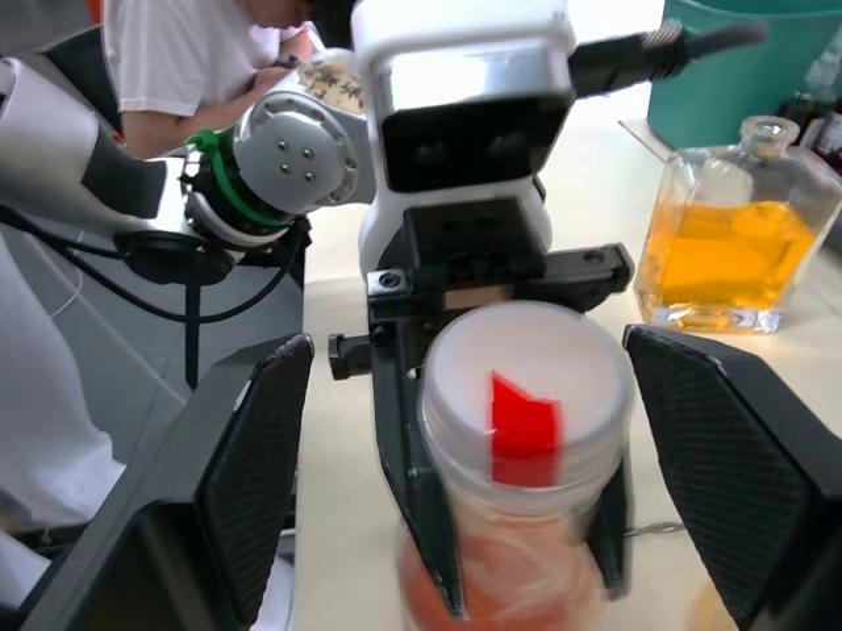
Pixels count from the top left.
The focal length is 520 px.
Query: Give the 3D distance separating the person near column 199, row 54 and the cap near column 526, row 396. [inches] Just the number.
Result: 37.6
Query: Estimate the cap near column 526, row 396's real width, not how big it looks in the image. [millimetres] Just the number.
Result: 35
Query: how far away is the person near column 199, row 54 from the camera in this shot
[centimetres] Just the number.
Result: 84.4
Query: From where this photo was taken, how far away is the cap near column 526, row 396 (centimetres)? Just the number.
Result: 8.7
